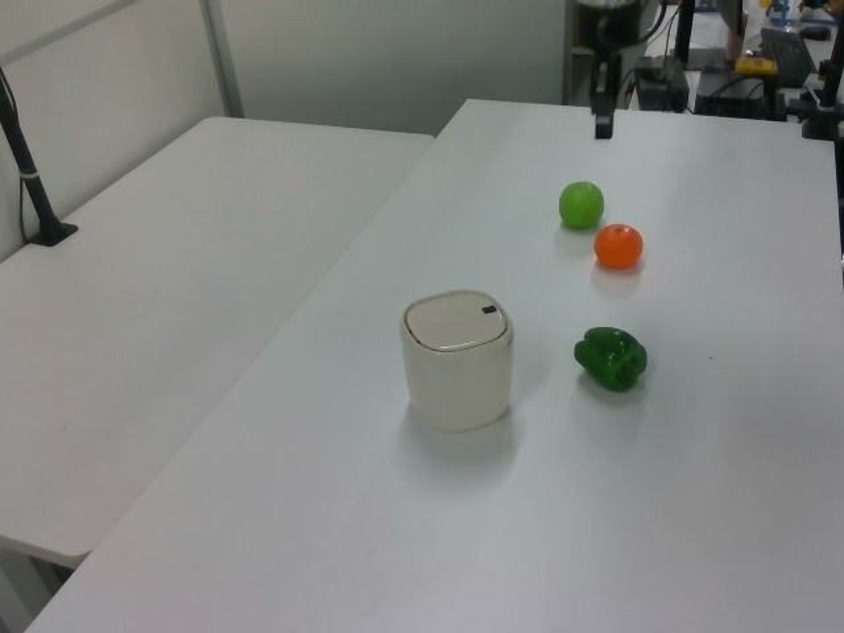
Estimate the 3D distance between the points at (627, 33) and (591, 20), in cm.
4.5
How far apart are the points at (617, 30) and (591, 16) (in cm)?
3.5
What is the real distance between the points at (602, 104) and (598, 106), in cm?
0.6
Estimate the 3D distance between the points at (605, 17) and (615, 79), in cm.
7.9
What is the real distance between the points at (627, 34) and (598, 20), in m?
0.040
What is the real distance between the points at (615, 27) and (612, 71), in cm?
5.4
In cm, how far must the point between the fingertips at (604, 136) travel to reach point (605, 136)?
1.4
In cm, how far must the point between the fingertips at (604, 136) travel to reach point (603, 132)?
1.7
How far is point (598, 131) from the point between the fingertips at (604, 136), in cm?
2.1
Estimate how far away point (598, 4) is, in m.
0.939
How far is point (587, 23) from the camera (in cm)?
95.5
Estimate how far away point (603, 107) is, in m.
1.013
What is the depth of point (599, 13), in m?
0.939
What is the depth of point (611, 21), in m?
0.939
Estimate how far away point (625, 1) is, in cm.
93.7
